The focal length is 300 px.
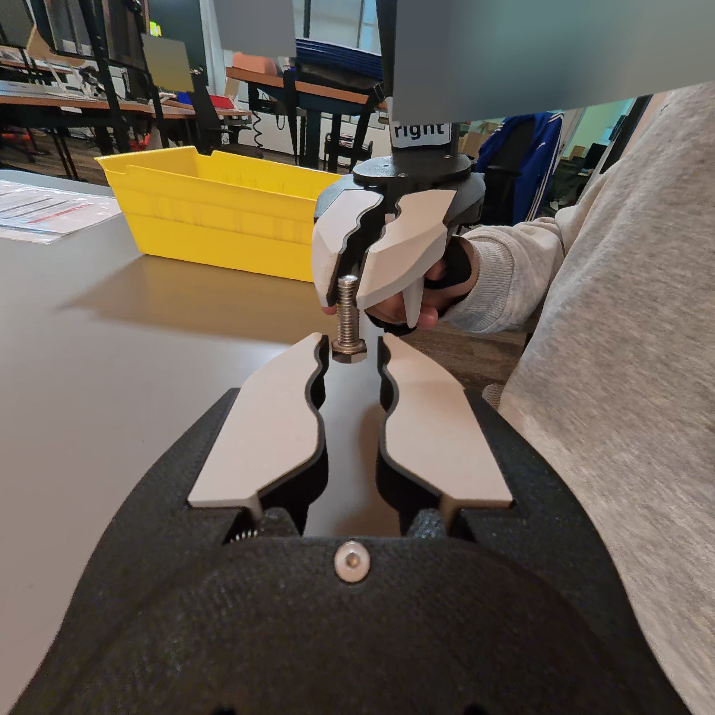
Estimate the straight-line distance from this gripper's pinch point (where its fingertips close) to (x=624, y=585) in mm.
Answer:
181

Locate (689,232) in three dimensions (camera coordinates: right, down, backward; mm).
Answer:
(176, -66, -159)

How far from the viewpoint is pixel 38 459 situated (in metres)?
0.17

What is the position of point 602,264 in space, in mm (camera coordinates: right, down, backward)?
(162, -61, -199)

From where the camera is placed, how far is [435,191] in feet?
0.54

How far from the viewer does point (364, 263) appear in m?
0.12

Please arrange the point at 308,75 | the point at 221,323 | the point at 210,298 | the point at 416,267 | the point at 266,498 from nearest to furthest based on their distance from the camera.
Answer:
the point at 266,498 → the point at 416,267 → the point at 221,323 → the point at 210,298 → the point at 308,75

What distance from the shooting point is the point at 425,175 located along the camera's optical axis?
0.560 ft

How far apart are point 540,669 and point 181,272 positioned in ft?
1.42

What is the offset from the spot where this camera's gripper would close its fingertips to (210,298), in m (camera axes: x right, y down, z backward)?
(-0.162, -0.057, -0.191)

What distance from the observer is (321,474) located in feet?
0.25

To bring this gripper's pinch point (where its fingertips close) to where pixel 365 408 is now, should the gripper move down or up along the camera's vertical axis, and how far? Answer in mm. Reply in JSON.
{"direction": "down", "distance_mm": 51}

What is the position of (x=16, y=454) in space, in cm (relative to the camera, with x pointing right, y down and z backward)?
(-19.8, 5.6, -17.4)

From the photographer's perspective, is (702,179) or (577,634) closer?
(577,634)

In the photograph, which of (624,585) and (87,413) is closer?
(624,585)

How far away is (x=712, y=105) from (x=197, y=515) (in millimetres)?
290

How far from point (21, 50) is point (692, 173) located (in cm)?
403.9

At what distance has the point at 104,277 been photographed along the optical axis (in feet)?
1.10

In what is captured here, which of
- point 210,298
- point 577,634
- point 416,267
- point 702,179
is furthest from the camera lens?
point 210,298

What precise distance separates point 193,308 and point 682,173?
1.257 feet

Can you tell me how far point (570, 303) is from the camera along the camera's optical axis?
21.6 centimetres

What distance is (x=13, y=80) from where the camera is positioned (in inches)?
101.80

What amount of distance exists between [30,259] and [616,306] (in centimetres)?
55.9

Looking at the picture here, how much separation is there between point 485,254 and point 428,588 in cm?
26.4

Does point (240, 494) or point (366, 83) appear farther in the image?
point (366, 83)

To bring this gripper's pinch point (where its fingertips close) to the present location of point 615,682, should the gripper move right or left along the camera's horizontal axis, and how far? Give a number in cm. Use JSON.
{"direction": "right", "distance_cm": 3.4}

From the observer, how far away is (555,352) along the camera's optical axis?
0.22m
